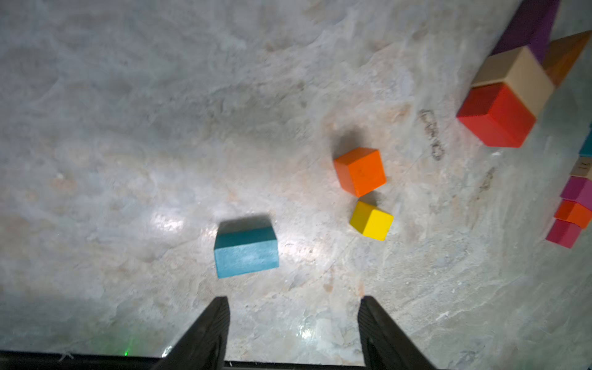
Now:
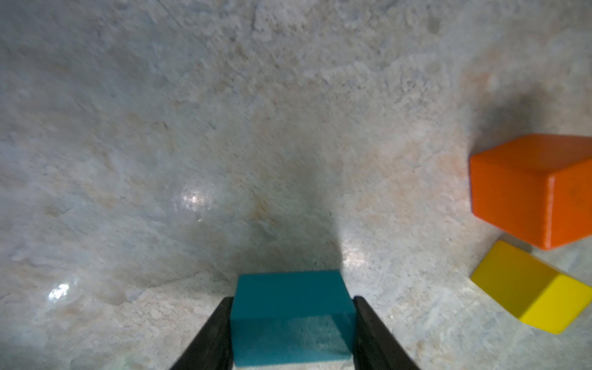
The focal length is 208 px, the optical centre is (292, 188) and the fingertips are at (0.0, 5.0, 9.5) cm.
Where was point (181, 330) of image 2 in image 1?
[189, 275]
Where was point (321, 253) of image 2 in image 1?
[267, 217]
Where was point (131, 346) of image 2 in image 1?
[157, 290]
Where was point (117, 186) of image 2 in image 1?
[153, 190]
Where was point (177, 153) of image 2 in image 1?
[186, 170]
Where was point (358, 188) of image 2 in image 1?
[281, 180]
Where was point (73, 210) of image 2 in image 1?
[127, 206]
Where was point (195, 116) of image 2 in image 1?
[195, 151]
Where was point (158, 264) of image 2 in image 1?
[175, 233]
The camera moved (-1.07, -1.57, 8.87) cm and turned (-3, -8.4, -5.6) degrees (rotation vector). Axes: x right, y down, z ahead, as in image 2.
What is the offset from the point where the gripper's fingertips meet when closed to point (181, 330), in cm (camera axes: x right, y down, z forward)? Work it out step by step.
Match in image 1: (189, 275)
Lens distortion: small
With the camera's turn undone = (189, 275) rotated by (3, 8.4, 5.6) degrees = (219, 250)
Disparity in y = 250 - 330 = -80 px
Pixels from centre = 250 - 188 = 62 px
Depth = (focal length · move down - pixels from centre · move ahead) / disparity = (208 · (-1.57) - 62 · 8.87) / (-80) = (-326.56 - 549.94) / (-80) = -876.5 / (-80) = 11.0 cm
Right of the camera ≈ -5.9 cm
Down from the camera ≈ 7.1 cm
Offset = (right, down, depth) - fingertips = (-5.9, 7.1, 11.0) - (0.0, 5.0, 9.5) = (-5.9, 2.1, 1.5) cm
Between the fingers? no
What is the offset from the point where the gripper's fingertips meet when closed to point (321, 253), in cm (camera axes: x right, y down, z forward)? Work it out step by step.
Match in image 1: (267, 217)
Lens distortion: small
With the camera's turn undone = (267, 217) rotated by (3, 8.4, 5.6) degrees = (295, 205)
Disparity in y = 205 - 253 = -48 px
Pixels from centre = 205 - 188 = 17 px
Depth = (focal length · move down - pixels from centre · move ahead) / disparity = (208 · (-1.57) - 17 · 8.87) / (-48) = (-326.56 - 150.79) / (-48) = -477.35 / (-48) = 9.9 cm
Right of the camera ≈ 1.4 cm
Down from the camera ≈ 2.9 cm
Offset = (right, down, depth) - fingertips = (1.4, 2.9, 9.9) - (0.0, 5.0, 9.5) = (1.4, -2.1, 0.4) cm
Between the fingers? maybe
